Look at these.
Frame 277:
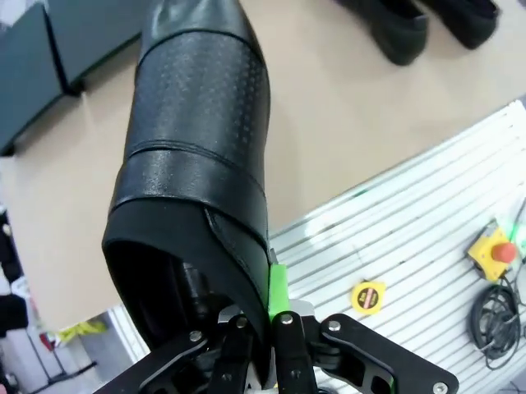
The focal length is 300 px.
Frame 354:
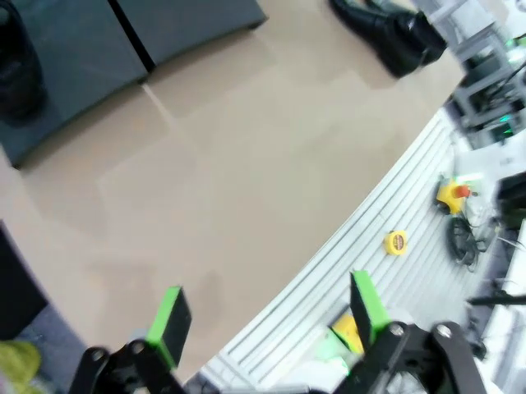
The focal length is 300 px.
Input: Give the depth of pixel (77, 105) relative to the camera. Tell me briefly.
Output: About 29.9 centimetres from the camera.
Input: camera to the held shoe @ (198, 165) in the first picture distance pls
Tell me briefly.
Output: 10.9 centimetres, roughly.
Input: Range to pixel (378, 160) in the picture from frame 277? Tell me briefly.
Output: 39.3 centimetres from the camera.
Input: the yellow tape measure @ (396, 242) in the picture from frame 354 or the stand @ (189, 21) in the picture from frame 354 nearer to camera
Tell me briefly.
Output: The stand, by the look of it.
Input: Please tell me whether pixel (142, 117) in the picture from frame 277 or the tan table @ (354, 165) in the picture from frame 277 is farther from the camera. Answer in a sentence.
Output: It's the tan table @ (354, 165) in the picture from frame 277.
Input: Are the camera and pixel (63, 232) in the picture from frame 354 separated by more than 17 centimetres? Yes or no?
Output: Yes.
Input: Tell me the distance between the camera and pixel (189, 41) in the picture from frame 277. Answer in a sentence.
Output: That's 12.9 centimetres.
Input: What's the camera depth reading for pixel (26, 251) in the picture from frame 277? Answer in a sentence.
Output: The camera is 45.0 centimetres from pixel (26, 251) in the picture from frame 277.
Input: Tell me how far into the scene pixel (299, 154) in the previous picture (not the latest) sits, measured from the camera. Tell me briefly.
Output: 40.6 centimetres or so.
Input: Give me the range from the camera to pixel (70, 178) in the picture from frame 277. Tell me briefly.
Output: 44.7 centimetres.
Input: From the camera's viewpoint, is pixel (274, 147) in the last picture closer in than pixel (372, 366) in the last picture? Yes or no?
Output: No.
